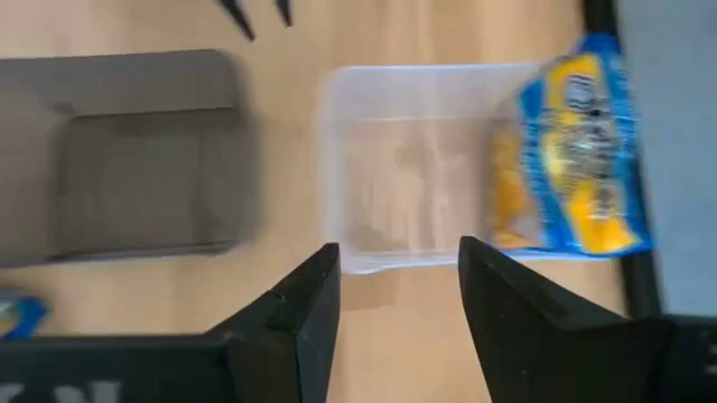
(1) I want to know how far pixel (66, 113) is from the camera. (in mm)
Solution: about 298 millimetres
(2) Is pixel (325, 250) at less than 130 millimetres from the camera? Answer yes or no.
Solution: yes
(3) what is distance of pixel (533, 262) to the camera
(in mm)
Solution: about 302 millimetres
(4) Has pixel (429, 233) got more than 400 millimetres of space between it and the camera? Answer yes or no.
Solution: no
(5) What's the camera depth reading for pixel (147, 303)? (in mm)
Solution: about 295 millimetres
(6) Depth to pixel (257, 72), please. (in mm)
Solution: about 323 millimetres
